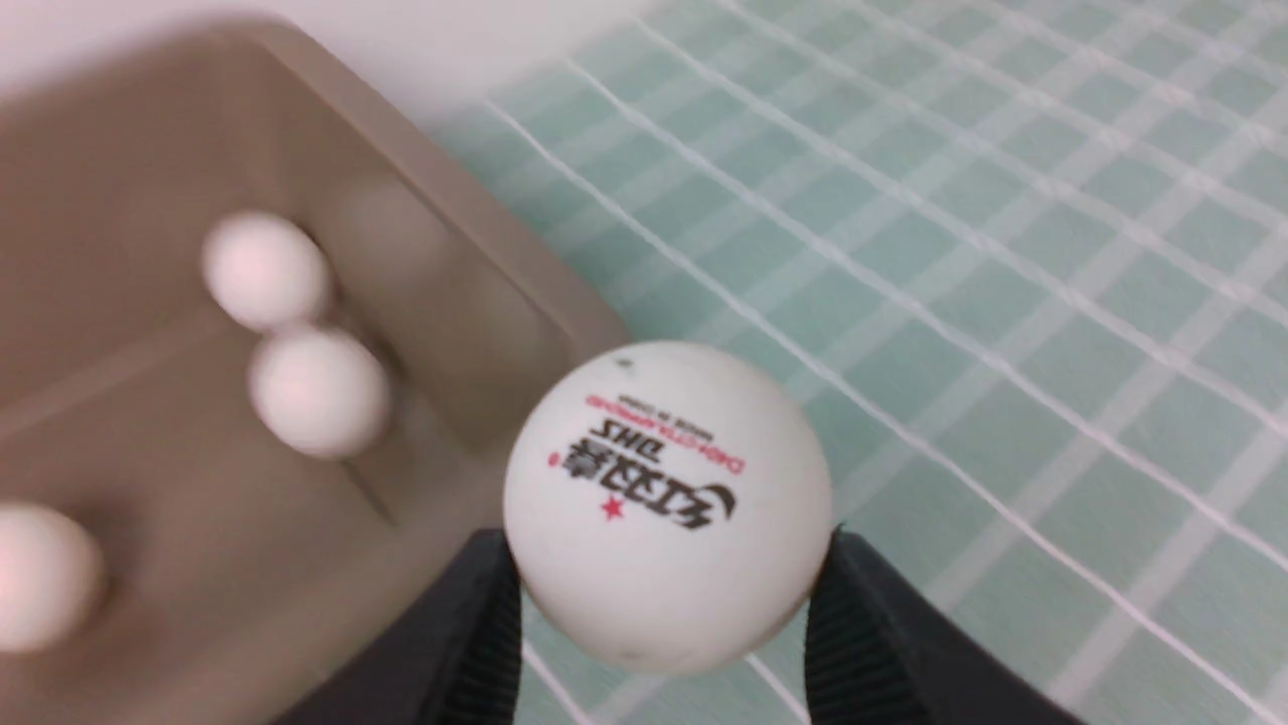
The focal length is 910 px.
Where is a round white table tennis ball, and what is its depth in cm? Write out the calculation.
Pixel: (668, 484)
Edges: (595, 360), (742, 654)
Apparent size = √((742 - 595)² + (654 - 360)²) = 329 px
Physical size ≈ 3.7 cm
Distance from the camera = focal length · physical size / apparent size = 910 · 3.7 / 329 = 10.2 cm
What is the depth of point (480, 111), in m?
0.425
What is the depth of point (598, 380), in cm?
10.5
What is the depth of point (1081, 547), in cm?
28.2
